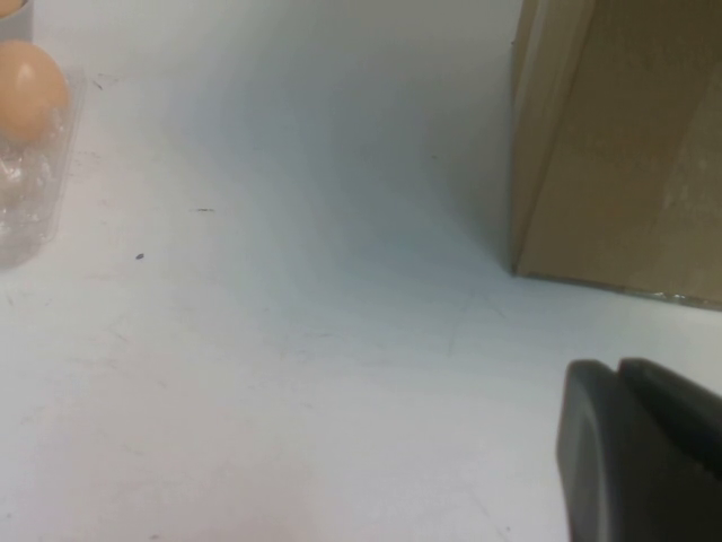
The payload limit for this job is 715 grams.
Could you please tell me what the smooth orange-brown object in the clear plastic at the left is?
An egg

the depth at pixel [241, 434]?
9.9 in from the camera.

Which one's nearer, pixel [421, 86] or pixel [75, 233]?
pixel [75, 233]

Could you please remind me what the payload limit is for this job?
715 grams

Pixel [249, 25] or pixel [232, 427], which one's closer?
I'd say pixel [232, 427].

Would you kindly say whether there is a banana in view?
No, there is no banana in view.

Depth comparison between the cardboard box seen at [632, 148] and pixel [272, 471]: which is farther?
The cardboard box seen at [632, 148] is further.

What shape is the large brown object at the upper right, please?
Rectangular, like a box

